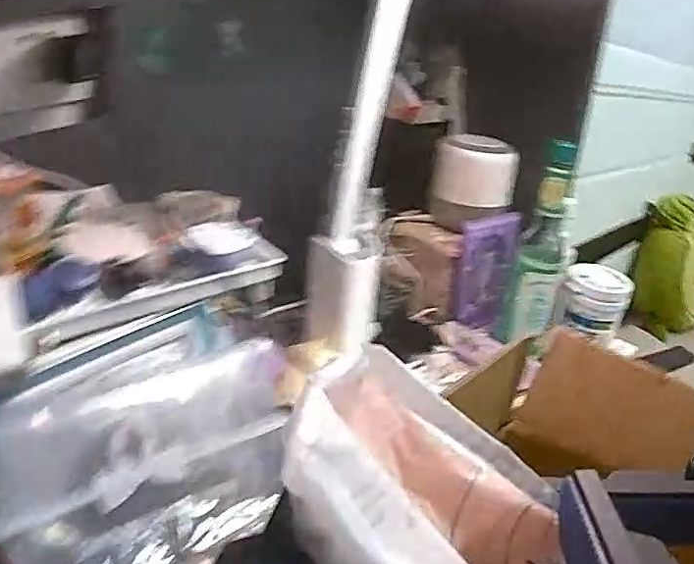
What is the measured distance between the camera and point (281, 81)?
60.1 cm

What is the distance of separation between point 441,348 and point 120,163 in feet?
1.188

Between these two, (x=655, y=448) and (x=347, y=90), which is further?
(x=347, y=90)

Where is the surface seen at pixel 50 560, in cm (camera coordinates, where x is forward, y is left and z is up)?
(30.4, 18.5, -16.0)

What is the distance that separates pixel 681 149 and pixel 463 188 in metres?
0.950

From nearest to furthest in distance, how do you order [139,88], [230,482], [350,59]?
[230,482]
[139,88]
[350,59]

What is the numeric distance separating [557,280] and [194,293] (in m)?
0.352

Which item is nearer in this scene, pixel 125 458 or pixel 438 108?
pixel 125 458

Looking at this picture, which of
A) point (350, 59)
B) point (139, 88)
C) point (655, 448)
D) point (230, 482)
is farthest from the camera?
point (350, 59)

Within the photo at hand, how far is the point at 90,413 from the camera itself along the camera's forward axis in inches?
13.72

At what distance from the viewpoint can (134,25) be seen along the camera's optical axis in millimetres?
479

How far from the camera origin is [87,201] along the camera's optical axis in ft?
1.589

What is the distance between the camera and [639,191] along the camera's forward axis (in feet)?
3.672

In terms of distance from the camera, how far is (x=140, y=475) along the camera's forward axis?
0.356 m

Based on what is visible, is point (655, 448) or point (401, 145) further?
point (401, 145)

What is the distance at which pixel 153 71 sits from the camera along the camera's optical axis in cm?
50.9

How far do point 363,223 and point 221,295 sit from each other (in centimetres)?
22.6

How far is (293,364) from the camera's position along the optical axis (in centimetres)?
54.5

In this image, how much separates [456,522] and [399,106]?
0.601 meters

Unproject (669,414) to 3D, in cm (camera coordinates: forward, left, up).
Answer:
(31.4, -19.0, -7.8)

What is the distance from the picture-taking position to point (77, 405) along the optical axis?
0.346m

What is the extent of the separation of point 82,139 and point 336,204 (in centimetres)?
23.8

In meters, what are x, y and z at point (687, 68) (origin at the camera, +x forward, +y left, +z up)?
(1.213, -0.792, 0.535)
